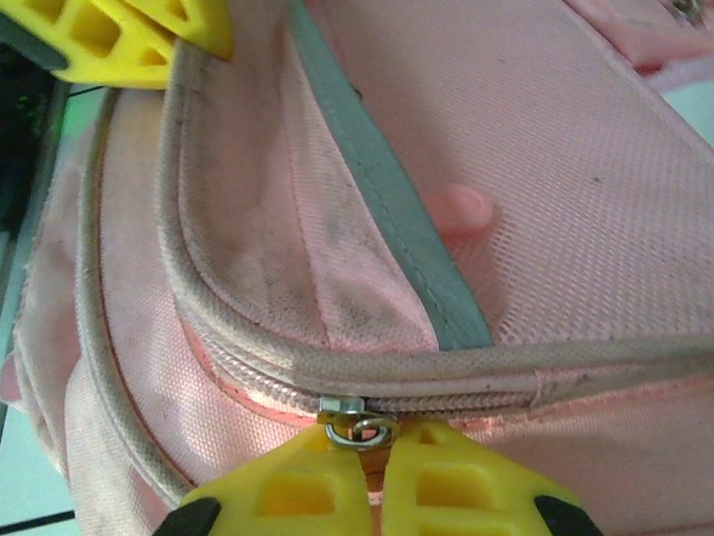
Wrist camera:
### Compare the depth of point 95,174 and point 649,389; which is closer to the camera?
Point 649,389

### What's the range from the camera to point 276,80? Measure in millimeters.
About 135 millimetres

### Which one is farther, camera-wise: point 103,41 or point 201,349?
Point 103,41

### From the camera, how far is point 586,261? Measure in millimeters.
About 92 millimetres

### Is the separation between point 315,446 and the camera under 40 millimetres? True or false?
False

